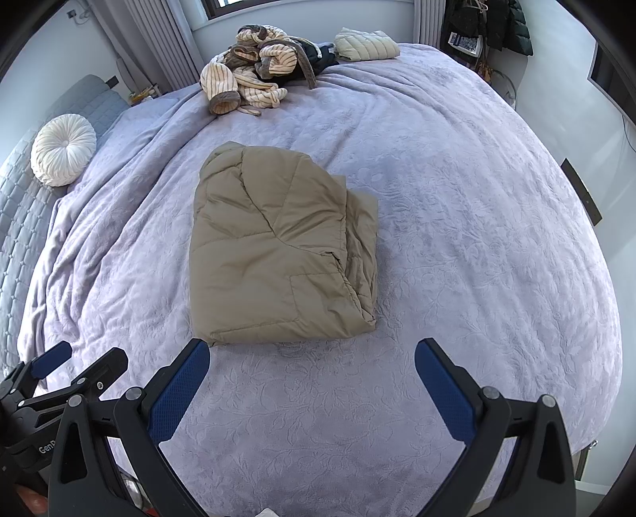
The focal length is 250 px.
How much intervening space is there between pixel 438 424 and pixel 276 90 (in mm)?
877

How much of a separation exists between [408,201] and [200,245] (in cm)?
36.5

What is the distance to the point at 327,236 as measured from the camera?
31.6 centimetres

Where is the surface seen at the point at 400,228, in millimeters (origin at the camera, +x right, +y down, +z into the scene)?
(156, -76, 404)

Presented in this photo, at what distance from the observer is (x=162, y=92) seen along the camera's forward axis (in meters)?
1.249

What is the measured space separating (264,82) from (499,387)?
1030mm

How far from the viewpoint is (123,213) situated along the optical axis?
532 millimetres

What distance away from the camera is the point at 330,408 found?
30.5 cm

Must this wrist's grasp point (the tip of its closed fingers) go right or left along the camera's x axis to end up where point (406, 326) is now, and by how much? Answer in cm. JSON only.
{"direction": "right", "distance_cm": 13.9}

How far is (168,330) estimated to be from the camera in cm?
40.2

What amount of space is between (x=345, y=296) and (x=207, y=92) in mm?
865

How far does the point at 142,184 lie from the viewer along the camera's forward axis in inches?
21.86

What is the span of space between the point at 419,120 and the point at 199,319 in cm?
68.8

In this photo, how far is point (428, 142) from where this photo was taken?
481mm

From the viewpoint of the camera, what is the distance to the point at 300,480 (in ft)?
0.835

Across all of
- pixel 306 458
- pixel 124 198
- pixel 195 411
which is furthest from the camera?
pixel 124 198

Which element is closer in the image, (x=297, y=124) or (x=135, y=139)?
(x=297, y=124)

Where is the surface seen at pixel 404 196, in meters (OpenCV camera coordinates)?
(0.176, -0.144, 0.427)

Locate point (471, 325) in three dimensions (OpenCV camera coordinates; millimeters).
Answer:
(249, 82, 315)

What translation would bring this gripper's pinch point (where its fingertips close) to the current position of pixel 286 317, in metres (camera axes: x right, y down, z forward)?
(-0.029, 0.013, 0.136)

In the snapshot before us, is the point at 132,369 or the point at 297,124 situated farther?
the point at 297,124

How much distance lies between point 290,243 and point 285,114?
52.8cm

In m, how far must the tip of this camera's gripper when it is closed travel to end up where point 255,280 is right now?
0.174

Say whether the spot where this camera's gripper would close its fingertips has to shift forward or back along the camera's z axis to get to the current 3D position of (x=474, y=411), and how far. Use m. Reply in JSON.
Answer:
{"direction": "back", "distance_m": 0.072}

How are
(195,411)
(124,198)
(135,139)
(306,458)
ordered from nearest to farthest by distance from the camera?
1. (306,458)
2. (195,411)
3. (124,198)
4. (135,139)

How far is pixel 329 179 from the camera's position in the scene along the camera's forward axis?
1.062ft

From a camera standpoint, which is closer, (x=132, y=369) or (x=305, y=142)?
(x=132, y=369)
